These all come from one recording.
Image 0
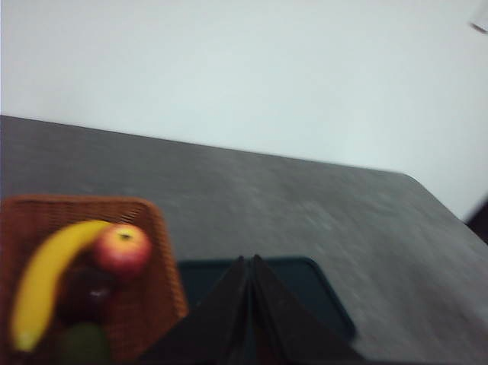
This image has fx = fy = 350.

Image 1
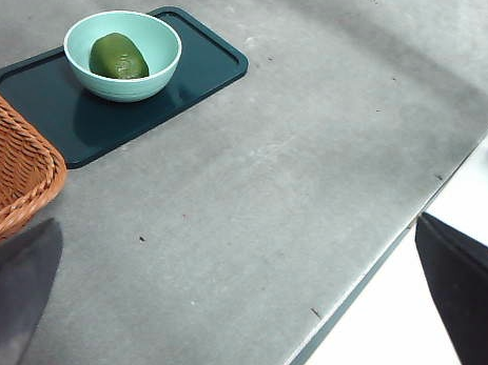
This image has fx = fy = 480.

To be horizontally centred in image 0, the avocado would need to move right.
